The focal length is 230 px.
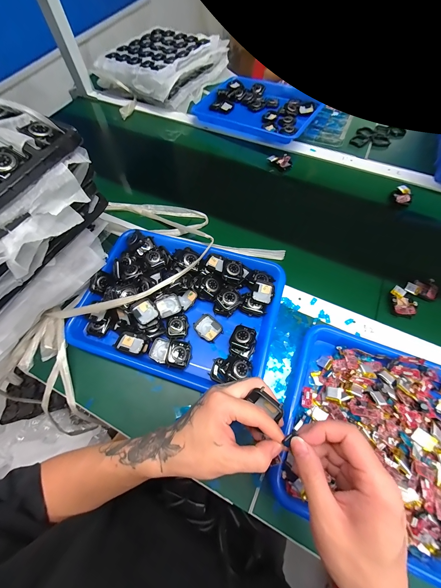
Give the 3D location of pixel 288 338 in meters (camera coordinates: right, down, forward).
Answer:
(0.113, 0.077, 0.386)

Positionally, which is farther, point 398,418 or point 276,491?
point 398,418

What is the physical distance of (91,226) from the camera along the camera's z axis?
38.5 cm

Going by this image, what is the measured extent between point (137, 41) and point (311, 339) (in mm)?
1021

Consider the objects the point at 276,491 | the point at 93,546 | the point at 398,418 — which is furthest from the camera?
the point at 398,418

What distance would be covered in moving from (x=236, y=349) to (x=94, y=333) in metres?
0.27

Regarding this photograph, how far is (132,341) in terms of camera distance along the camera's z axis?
37.1cm

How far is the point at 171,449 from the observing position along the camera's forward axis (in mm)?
211

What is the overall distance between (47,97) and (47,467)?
64.96 inches

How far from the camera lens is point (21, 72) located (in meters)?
0.98

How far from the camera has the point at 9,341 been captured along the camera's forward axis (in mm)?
309

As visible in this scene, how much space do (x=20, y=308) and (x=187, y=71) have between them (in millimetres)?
796

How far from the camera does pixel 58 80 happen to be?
113.8 centimetres

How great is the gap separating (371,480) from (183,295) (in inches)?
13.02

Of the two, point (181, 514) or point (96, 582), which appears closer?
point (96, 582)

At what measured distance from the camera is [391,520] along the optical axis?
0.16 meters

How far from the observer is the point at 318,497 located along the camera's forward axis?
0.18 metres

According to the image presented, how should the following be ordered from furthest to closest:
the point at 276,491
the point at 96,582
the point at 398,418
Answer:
the point at 398,418
the point at 276,491
the point at 96,582

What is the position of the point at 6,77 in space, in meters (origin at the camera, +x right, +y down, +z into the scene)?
(-0.909, -0.913, 0.945)

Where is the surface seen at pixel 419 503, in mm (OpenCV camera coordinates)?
(230, 245, 265)

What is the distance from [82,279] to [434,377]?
0.58m

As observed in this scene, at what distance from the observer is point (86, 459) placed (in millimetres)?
251

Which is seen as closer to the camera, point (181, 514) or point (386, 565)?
point (386, 565)
